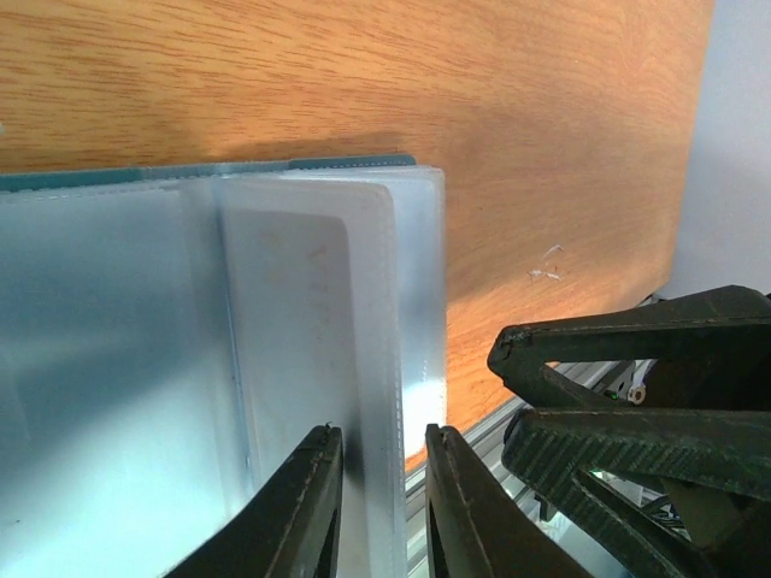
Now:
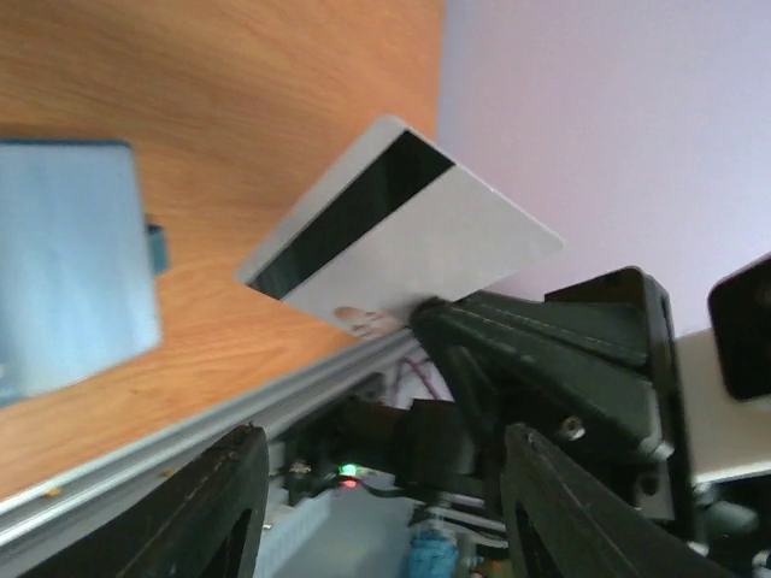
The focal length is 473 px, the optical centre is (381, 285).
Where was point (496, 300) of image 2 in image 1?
moved
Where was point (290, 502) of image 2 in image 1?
[545, 517]
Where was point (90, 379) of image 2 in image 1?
hidden
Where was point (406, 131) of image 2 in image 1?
moved
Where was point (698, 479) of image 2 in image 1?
out of view
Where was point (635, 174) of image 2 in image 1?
out of view
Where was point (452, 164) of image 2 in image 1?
moved
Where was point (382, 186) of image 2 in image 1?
moved
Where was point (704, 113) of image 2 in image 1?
out of view
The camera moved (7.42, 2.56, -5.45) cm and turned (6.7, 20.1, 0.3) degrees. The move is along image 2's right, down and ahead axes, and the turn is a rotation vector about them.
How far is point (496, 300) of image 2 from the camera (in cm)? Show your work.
Same point in image 1: it moved, so can't triangulate
Depth: about 14.2 cm
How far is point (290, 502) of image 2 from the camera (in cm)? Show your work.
Same point in image 1: (545, 517)
Lens distortion: small
With the camera's turn undone = (545, 517) rotated by (-6.7, -20.1, -0.3) degrees = (379, 574)
Shift in x = 379 - 290 = 89 px
Pixels from centre = 379 - 381 = -2 px
Depth = (focal length * move right - pixels from centre * move ahead) / shift = (473 * 7.42 - (-2) * (-5.45)) / 89 = (3509.66 - 10.9) / 89 = 3498.76 / 89 = 39.3 cm
